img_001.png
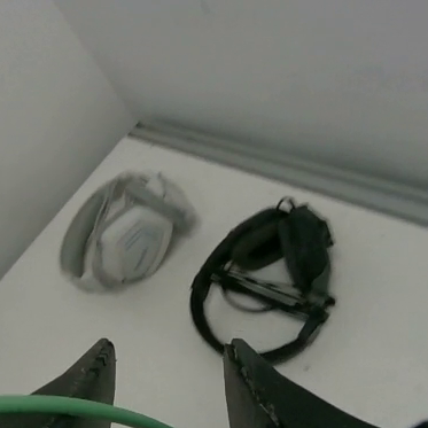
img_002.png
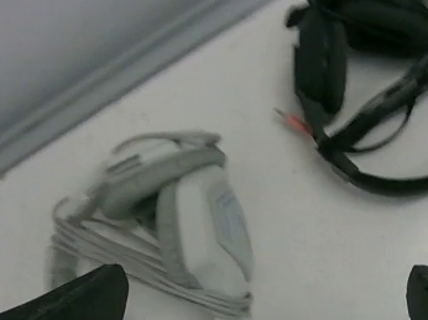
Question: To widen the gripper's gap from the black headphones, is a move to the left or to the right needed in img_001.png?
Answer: left

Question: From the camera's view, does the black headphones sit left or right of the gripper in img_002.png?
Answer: right

